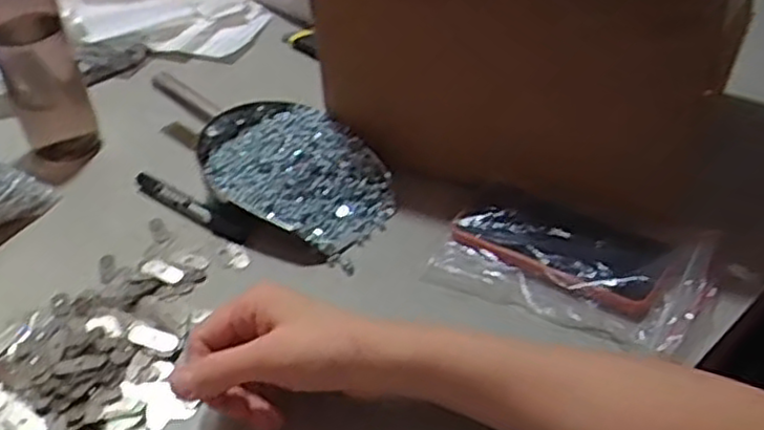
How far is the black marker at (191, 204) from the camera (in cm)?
64.0
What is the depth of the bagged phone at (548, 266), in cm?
55.5
